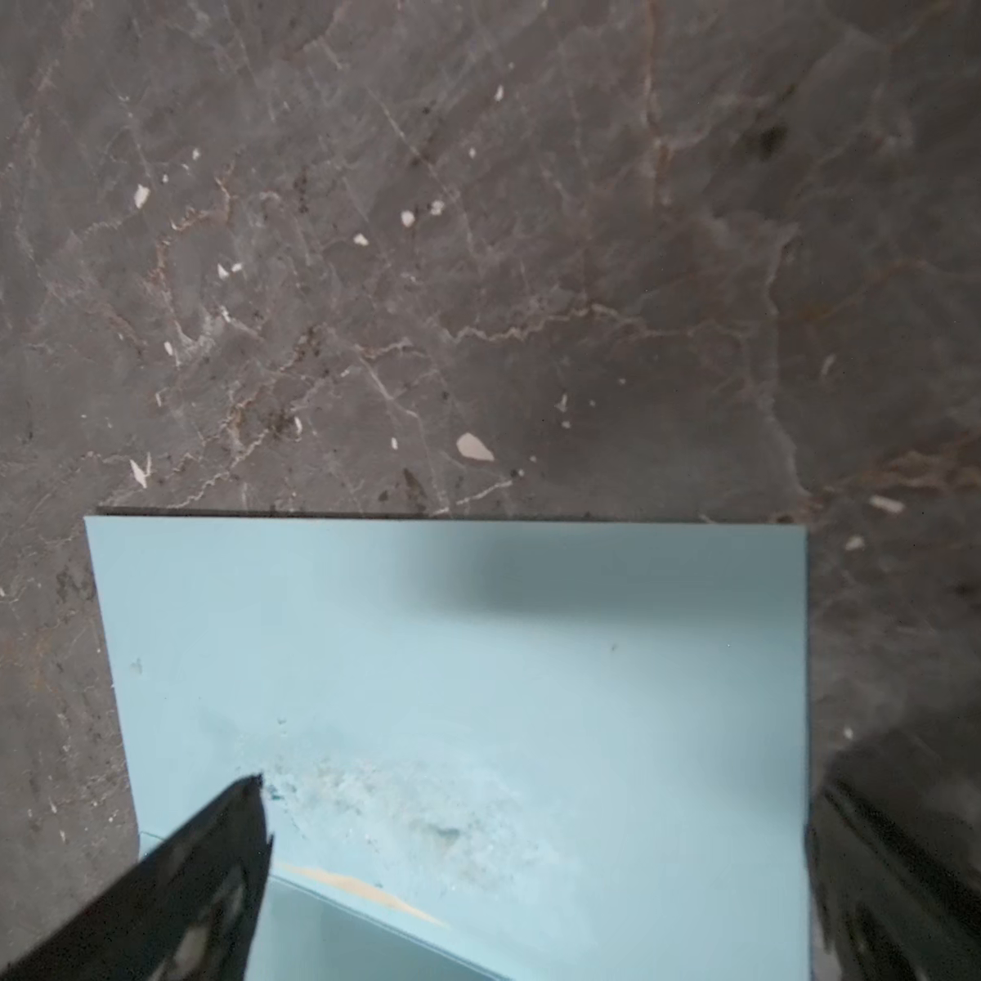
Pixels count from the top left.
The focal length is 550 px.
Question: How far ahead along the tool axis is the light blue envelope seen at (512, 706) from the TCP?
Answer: 2.8cm

